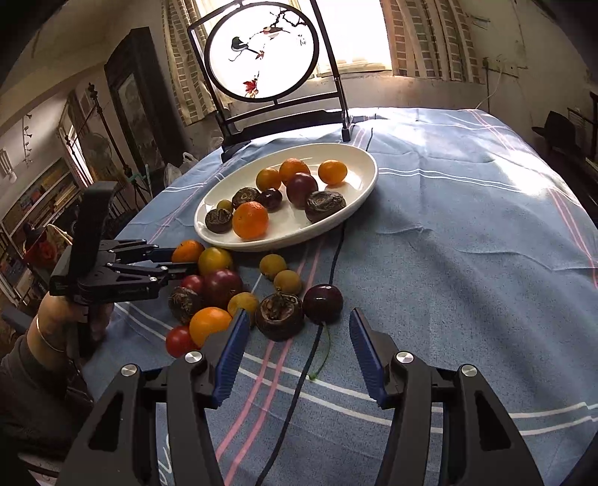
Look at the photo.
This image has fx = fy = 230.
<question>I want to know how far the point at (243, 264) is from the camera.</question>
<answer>Roughly 24.5cm.</answer>
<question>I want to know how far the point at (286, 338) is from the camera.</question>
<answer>Roughly 16.5cm.</answer>
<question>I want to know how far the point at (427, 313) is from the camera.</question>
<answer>Roughly 14.8cm.</answer>
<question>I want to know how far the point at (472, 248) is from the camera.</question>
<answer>Roughly 17.0cm.</answer>
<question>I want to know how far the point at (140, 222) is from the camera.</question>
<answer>Roughly 43.6cm.</answer>
